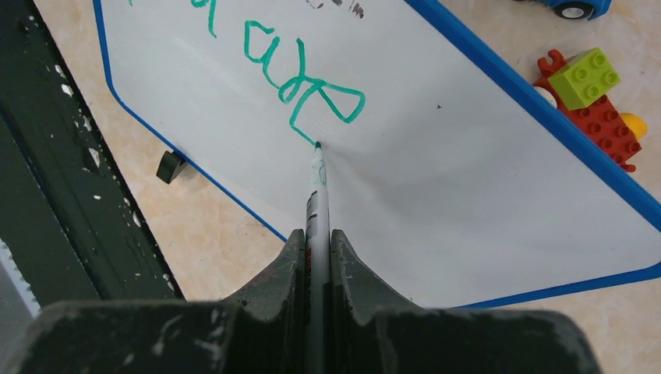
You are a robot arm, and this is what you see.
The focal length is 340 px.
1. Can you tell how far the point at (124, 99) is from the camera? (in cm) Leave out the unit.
26.0
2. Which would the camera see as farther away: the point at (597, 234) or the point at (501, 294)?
point at (501, 294)
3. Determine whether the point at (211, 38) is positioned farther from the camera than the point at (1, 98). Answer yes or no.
No
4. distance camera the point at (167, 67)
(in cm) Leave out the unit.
20.5
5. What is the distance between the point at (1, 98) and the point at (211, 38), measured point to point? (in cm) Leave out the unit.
25.1
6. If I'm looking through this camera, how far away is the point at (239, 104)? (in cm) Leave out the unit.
19.4
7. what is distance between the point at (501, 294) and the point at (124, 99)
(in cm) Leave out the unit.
29.7
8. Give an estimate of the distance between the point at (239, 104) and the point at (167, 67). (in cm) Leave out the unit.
5.5
